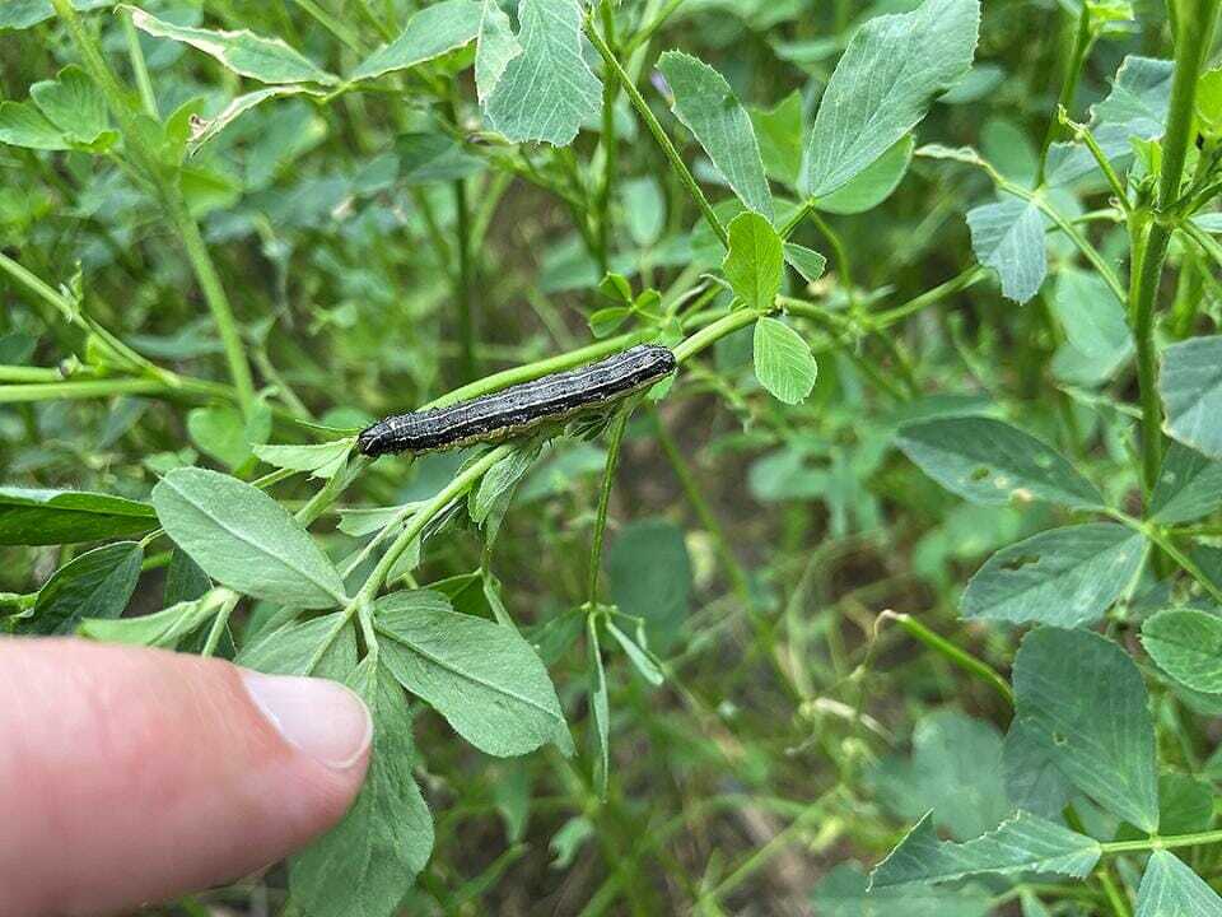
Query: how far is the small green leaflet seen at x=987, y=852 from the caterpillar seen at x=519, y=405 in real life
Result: 2.5 inches
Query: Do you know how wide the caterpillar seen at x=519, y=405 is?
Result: 0.2 inches
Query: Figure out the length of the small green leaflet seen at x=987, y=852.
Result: 0.9 inches
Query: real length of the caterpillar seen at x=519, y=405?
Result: 1.3 inches
